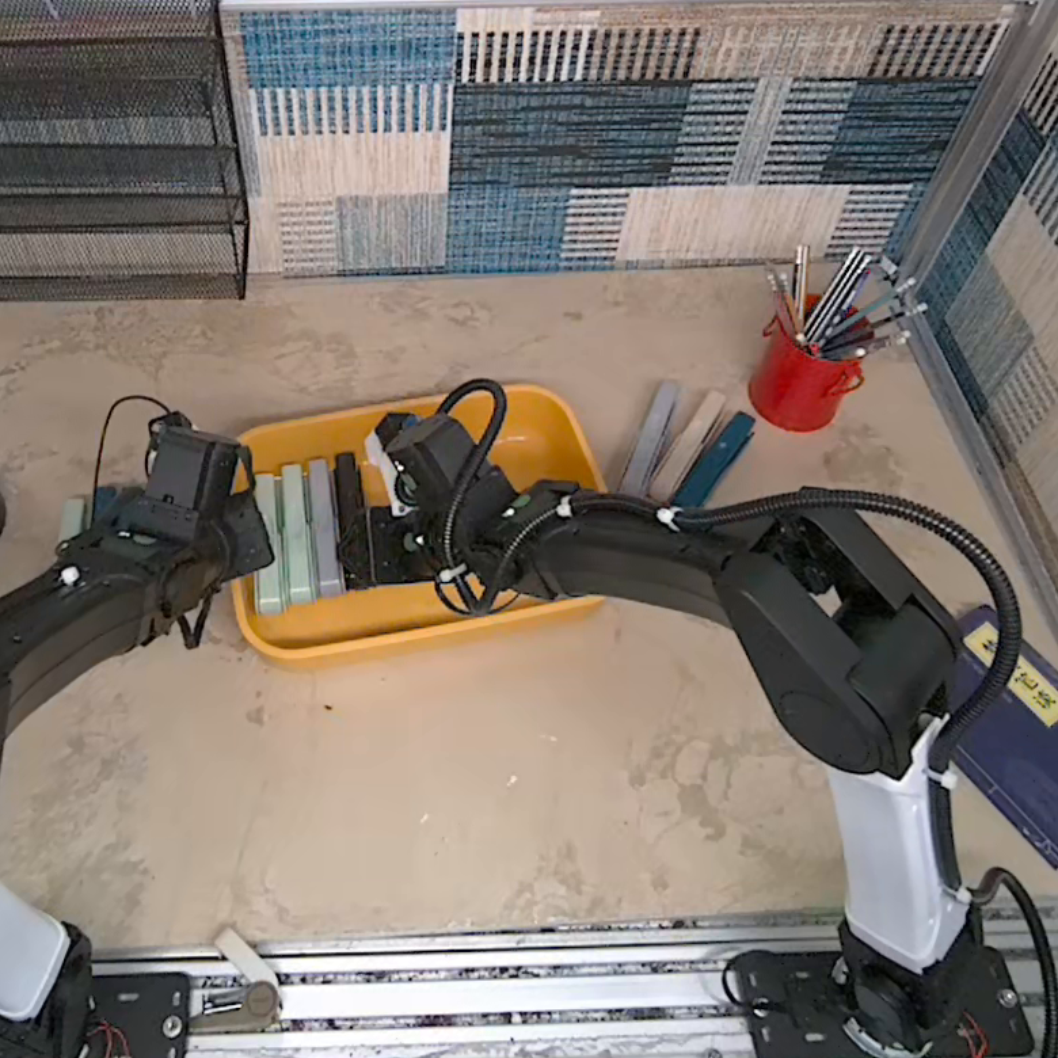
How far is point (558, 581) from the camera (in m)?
0.700
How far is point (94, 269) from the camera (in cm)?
124.4
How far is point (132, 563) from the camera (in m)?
0.659
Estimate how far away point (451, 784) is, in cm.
86.5
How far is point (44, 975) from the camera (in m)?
0.631
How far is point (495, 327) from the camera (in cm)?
118.9
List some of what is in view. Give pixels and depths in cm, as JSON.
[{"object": "black wire mesh shelf", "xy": [26, 145], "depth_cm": 111.9}, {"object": "red pen holder cup", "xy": [792, 387], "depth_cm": 105.1}]
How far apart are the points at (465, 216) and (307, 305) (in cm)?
21.5
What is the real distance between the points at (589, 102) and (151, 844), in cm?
83.2
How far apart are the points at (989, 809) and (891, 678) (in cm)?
43.9
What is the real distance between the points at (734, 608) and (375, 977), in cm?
45.8
